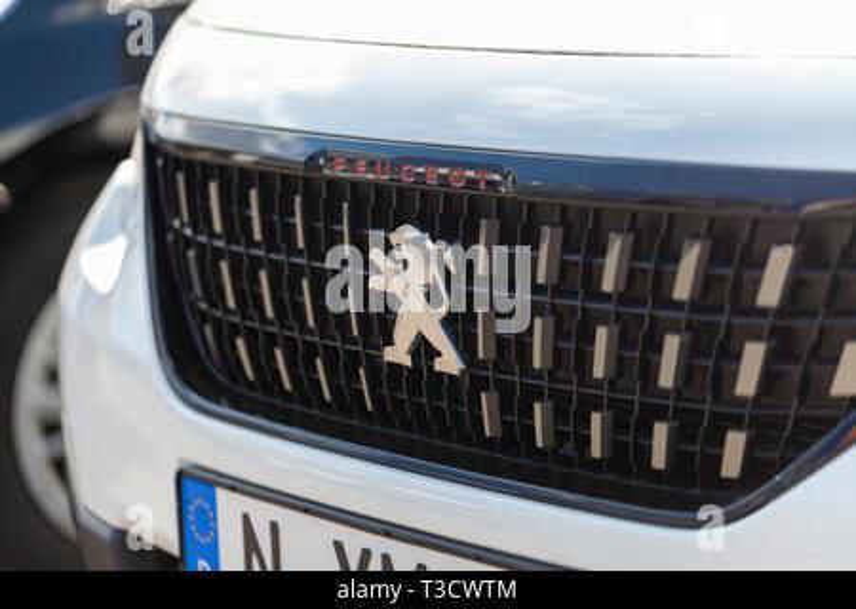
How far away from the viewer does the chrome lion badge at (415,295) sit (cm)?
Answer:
118.9 cm
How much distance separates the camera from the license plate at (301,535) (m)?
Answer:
1.274 m
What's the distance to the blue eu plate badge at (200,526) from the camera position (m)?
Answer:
1.330 m
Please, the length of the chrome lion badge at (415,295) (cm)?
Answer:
11.7 cm
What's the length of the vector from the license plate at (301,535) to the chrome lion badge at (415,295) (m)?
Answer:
0.240 m
